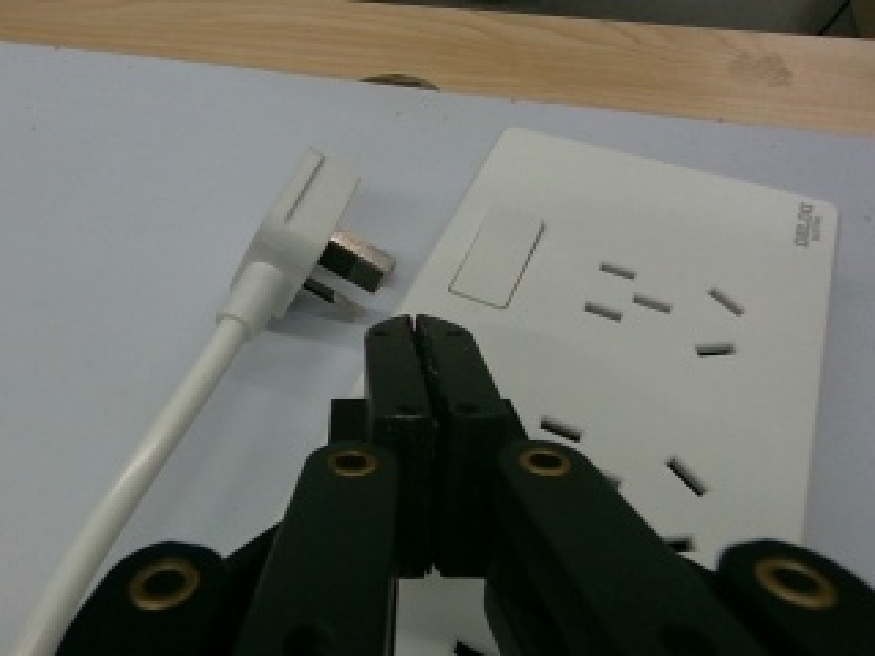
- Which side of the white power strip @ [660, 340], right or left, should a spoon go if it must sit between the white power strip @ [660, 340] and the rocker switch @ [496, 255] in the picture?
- Left
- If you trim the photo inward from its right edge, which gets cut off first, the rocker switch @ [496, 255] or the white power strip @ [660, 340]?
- The white power strip
